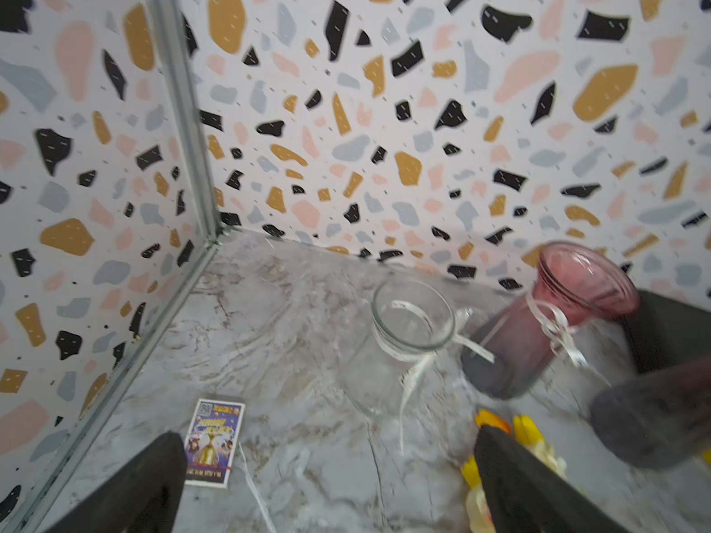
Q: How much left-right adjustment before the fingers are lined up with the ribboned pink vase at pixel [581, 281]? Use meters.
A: Right by 0.282 m.
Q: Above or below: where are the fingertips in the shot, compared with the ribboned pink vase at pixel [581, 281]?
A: Below.
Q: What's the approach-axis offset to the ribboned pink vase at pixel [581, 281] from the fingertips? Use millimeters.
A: 238 mm.
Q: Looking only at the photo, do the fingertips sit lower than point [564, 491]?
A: No.
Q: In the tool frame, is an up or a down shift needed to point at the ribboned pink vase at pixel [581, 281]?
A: Down.
